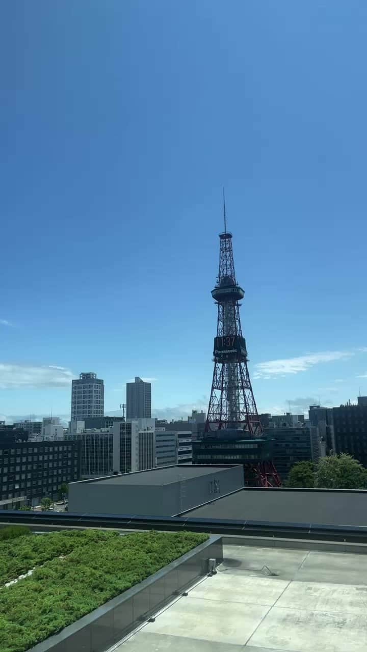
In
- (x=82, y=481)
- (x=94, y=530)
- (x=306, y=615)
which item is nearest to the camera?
(x=306, y=615)

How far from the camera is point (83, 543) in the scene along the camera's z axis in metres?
24.1

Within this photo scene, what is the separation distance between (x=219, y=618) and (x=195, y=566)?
4.76m

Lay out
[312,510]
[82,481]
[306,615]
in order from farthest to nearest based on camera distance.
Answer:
[82,481] > [312,510] > [306,615]

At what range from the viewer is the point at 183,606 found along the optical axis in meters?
17.8

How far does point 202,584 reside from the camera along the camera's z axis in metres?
20.5

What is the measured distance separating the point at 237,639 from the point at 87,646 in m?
4.78

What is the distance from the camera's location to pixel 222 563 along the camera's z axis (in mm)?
23641

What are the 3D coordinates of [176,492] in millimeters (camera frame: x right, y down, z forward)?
(-708, 17170, 47375)

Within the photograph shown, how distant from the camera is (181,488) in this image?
47906mm

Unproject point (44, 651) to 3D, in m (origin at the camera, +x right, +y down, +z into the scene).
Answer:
(-3.60, 8.45, 11.95)

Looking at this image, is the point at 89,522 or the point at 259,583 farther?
the point at 89,522

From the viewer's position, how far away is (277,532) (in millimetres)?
27078

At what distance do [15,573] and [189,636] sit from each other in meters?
8.89

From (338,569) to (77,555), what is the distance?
12.3 m

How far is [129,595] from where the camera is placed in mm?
16109

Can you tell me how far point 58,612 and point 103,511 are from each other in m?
35.0

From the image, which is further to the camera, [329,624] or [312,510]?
[312,510]

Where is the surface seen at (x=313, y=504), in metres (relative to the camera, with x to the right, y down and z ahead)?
(12.51, 17.18, 44.41)

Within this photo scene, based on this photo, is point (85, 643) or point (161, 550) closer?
point (85, 643)

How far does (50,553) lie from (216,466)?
163 ft

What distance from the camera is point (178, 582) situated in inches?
760

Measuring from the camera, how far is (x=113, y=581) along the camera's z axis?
17438 millimetres
